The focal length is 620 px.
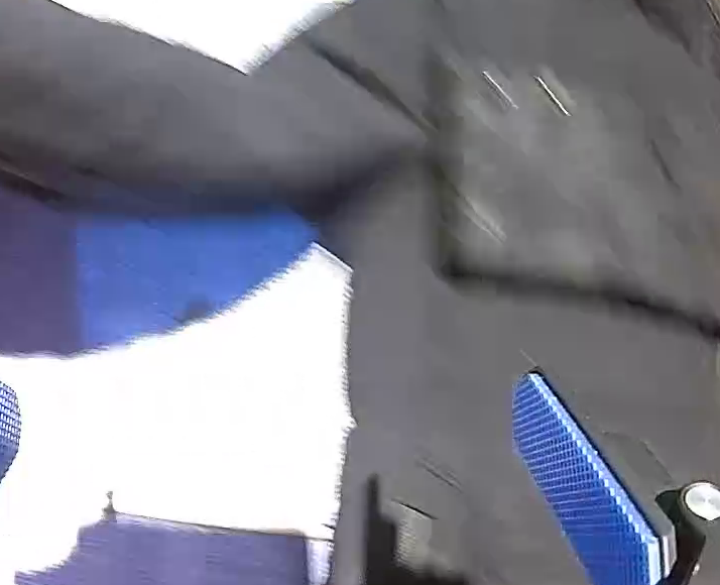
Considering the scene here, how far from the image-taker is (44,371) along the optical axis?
25.8cm

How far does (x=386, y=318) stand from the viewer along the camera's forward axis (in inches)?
10.46

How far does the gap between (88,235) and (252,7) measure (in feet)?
0.599

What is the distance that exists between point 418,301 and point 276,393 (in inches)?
2.87

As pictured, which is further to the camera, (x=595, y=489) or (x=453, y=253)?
(x=453, y=253)

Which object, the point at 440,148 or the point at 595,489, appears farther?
the point at 440,148

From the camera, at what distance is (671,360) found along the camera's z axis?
0.861ft

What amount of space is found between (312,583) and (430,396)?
0.092 meters

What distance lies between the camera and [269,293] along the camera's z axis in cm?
28.3

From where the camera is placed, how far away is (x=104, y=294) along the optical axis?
0.274m

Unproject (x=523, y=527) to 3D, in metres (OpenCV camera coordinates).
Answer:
(0.069, 0.097, 0.237)

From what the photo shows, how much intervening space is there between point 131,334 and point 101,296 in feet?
0.081

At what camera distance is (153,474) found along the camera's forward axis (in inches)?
9.78

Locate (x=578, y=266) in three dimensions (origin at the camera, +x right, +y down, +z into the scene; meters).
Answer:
(0.099, -0.009, 0.269)

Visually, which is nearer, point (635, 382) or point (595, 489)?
point (595, 489)

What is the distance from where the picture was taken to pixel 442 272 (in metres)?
0.270

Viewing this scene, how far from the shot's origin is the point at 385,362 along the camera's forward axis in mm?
262

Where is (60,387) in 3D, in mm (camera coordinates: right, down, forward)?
(-133, 47, 256)

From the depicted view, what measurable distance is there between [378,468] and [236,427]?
0.206ft

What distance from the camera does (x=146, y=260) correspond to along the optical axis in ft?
0.922

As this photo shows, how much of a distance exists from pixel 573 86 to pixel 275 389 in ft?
0.693
